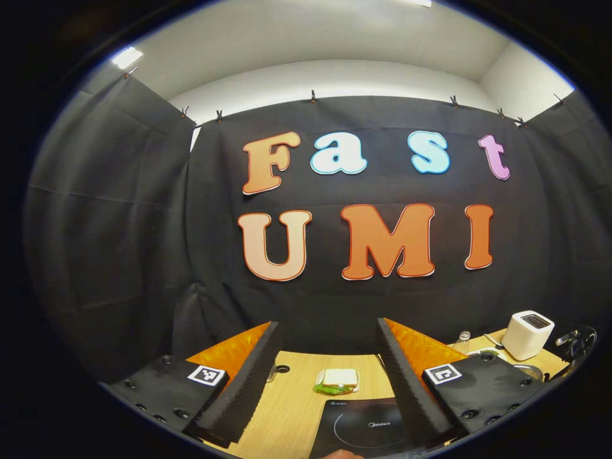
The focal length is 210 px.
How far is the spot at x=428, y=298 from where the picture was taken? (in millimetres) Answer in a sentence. Seen from the camera, the spot at x=428, y=298 lies at a depth of 575 mm.
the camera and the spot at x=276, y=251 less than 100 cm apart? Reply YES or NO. YES.
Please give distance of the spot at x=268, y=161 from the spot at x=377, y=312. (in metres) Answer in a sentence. The distance of the spot at x=268, y=161 from the spot at x=377, y=312 is about 0.733 m.
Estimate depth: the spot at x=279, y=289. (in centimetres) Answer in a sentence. The spot at x=279, y=289 is at a depth of 69.9 cm.
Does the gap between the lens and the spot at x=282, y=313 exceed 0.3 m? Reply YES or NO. YES.
